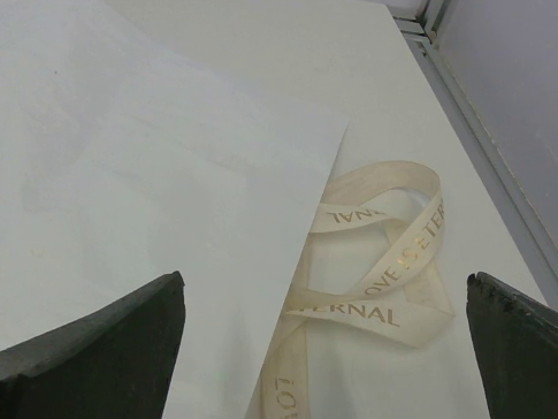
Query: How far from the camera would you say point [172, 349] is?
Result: 13.9 centimeters
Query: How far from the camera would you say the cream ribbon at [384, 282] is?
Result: 27.5 centimeters
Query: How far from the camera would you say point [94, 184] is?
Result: 28.2 centimeters
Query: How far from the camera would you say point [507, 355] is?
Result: 10.8 centimeters
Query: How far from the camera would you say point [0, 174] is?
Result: 27.6 centimeters
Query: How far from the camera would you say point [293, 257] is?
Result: 27.5 centimeters
